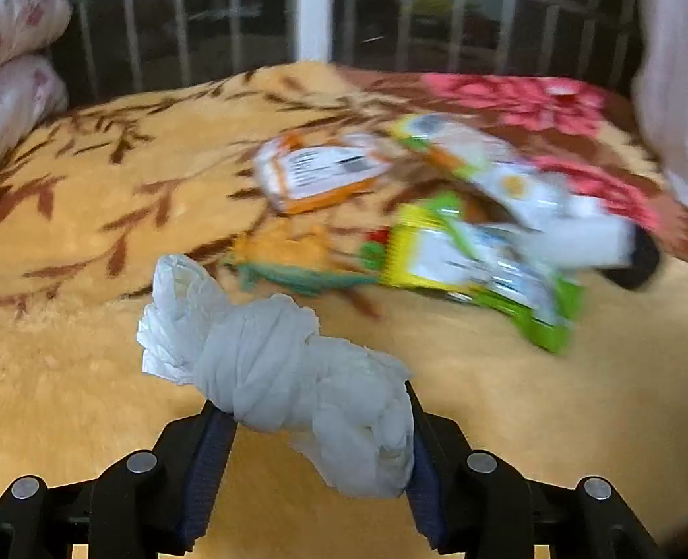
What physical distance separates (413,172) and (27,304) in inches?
14.01

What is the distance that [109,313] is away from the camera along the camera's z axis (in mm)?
219

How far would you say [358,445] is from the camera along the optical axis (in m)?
0.093

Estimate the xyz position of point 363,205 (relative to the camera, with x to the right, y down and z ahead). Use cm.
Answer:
(1.7, -6.4, 34.7)

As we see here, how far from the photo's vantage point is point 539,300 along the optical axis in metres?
0.212

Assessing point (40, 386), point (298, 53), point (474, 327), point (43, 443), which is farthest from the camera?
point (298, 53)

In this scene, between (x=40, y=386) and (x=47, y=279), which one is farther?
(x=47, y=279)

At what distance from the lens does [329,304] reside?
0.241m

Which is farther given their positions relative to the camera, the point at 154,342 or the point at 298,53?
the point at 298,53

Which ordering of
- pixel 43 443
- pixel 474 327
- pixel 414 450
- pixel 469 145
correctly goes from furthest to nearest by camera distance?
1. pixel 469 145
2. pixel 474 327
3. pixel 43 443
4. pixel 414 450

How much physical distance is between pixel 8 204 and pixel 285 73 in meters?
0.442

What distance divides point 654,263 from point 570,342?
14.0 cm

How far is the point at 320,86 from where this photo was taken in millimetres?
568

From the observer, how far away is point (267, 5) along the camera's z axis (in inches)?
25.06

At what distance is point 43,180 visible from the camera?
34.2cm

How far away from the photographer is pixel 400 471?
0.089 metres

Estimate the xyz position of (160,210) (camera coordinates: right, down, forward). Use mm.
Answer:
(-154, -59, 315)

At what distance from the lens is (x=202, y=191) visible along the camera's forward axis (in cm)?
33.7

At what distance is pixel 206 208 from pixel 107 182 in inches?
4.82

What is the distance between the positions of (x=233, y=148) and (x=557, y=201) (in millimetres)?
320

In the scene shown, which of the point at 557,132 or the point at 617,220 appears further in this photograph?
the point at 557,132

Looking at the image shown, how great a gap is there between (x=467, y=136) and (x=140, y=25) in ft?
2.370

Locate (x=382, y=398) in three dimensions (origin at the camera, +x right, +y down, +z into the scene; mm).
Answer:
(10, 30, 98)
